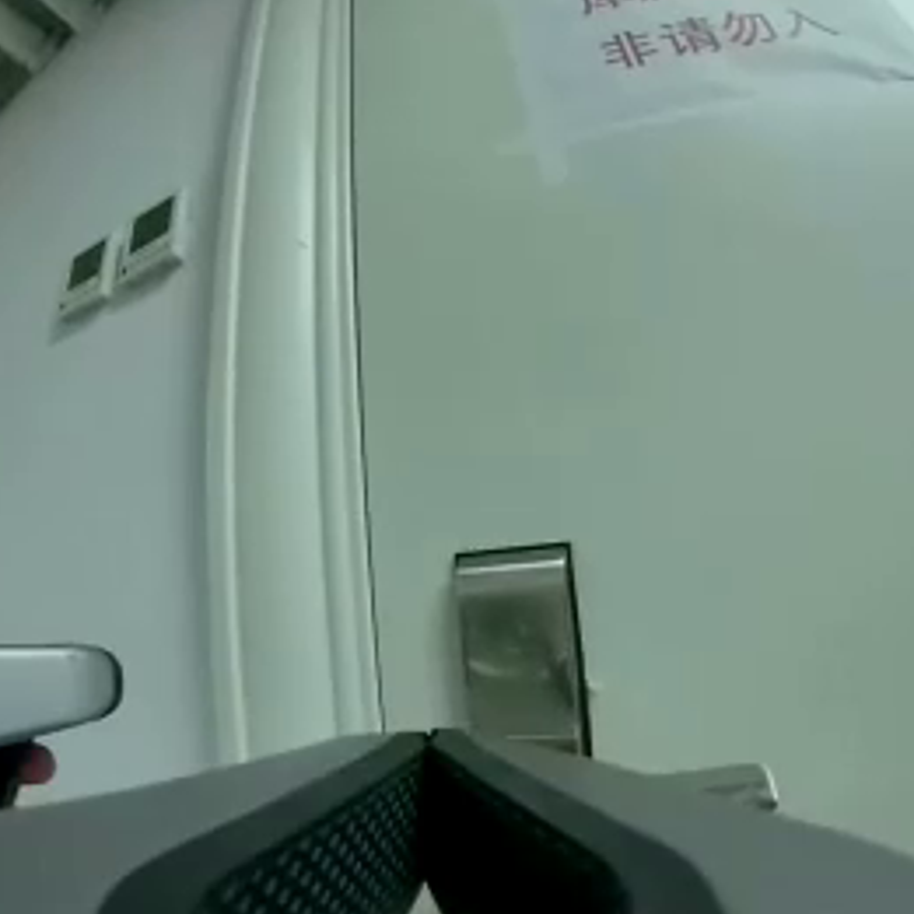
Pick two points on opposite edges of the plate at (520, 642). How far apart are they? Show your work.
True span ≈ 6.9 cm
Edge pixels: (458, 660), (580, 648)
Apparent span = √((580 - 458)² + (660 - 648)²) = 123 px
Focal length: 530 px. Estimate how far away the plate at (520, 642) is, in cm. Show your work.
Distance = focal length × true span / apparent span = 530 × 6.9 / 123 = 29.7 cm
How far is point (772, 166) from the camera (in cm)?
26.7
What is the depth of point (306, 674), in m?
0.324
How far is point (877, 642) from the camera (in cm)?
21.6
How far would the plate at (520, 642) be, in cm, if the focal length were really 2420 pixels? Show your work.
Distance = focal length × true span / apparent span = 2420 × 6.9 / 123 = 135.8 cm
